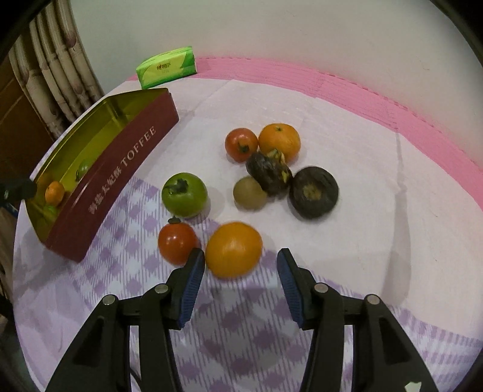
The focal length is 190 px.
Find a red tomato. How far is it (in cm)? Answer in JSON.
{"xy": [178, 243], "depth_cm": 11.3}
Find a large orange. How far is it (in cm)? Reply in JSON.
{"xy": [234, 249], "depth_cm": 10.7}
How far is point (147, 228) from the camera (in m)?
0.148
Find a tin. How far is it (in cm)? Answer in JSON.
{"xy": [121, 178], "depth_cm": 17.0}
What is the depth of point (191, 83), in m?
0.303
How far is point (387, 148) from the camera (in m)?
0.177
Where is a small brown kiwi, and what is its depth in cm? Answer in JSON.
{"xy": [249, 193], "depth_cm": 13.6}
